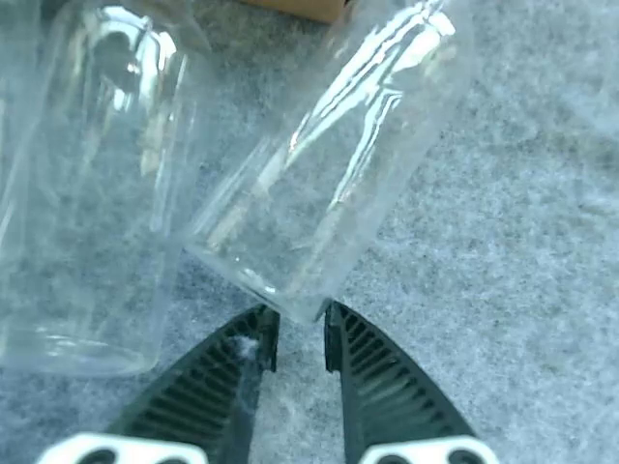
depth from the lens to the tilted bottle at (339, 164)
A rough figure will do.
5 inches, roughly.
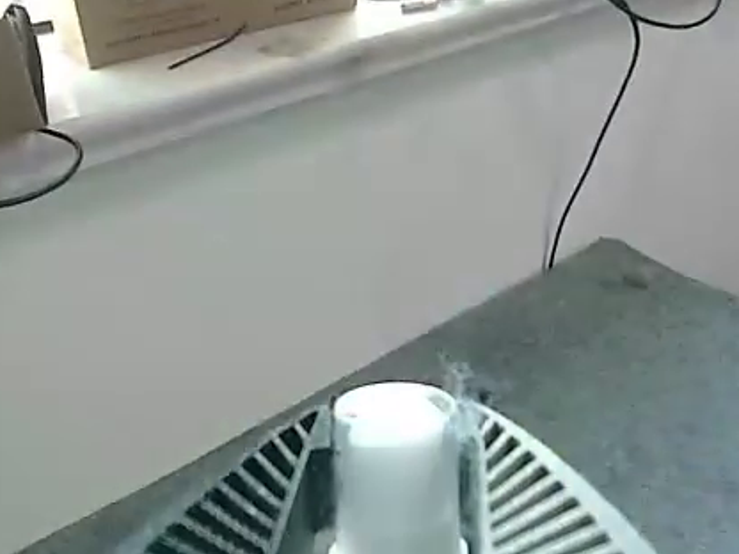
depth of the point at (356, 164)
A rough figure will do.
22 inches, roughly.
